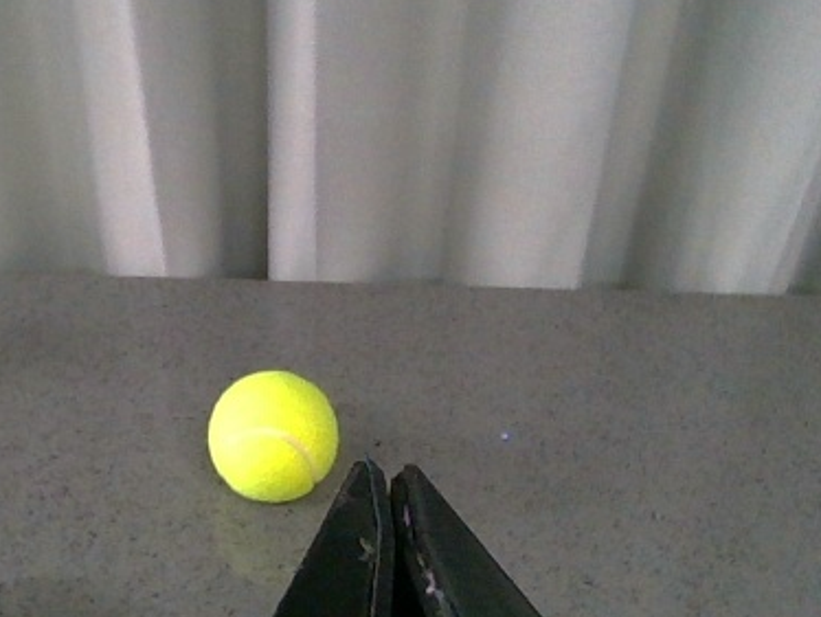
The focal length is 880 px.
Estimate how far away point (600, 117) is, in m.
0.581
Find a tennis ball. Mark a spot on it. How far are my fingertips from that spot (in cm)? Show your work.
Where the fingertips would meet: pixel (363, 488), depth ~ 10.0 cm
Tennis ball: pixel (273, 435), depth ~ 43.2 cm
Ahead = object depth - fingertip depth = 43.2 - 10.0 = 33.2 cm
Right of the fingertips ~ -1.9 cm
Down from the fingertips ~ 4.9 cm
Straight-line distance = sqrt(ahead**2 + right**2 + down**2) = sqrt(33.2**2 + (-1.9)**2 + 4.9**2) = 33.6 cm
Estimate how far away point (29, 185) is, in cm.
66.5
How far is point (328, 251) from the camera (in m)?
0.650
